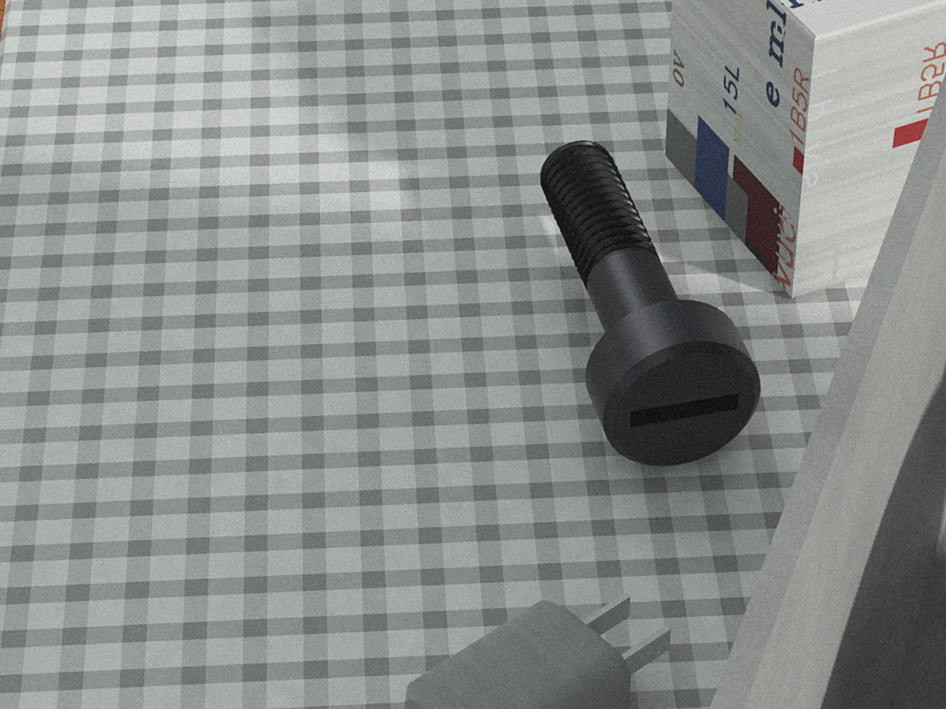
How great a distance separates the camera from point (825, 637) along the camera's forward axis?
429mm

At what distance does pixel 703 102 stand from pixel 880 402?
27.1 centimetres

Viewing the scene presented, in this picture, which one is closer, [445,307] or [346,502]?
[346,502]

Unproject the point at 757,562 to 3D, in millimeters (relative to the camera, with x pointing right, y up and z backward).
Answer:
(64, -47, -613)

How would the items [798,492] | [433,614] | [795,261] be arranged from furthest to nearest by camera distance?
1. [795,261]
2. [433,614]
3. [798,492]

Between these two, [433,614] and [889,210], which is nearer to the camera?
[433,614]

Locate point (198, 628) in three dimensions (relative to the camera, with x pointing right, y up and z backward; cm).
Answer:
(-6.1, -6.0, -59.9)

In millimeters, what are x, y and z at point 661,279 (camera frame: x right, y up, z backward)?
(45, 18, -646)

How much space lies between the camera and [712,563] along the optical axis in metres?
0.612

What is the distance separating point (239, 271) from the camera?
2.274ft

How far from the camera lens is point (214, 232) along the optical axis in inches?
27.77

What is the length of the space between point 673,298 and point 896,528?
0.148m

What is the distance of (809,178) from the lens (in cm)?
65.8

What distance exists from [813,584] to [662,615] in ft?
0.665

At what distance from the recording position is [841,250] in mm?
679

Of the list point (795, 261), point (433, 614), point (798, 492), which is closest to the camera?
point (798, 492)

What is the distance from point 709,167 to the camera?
0.704m

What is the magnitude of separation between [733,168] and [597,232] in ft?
0.166

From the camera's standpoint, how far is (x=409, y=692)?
21.95 inches

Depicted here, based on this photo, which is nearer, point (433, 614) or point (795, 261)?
point (433, 614)

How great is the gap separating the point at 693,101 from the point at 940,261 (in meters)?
0.229

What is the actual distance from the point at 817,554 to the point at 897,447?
85 millimetres

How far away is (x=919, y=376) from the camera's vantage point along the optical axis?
0.486 meters
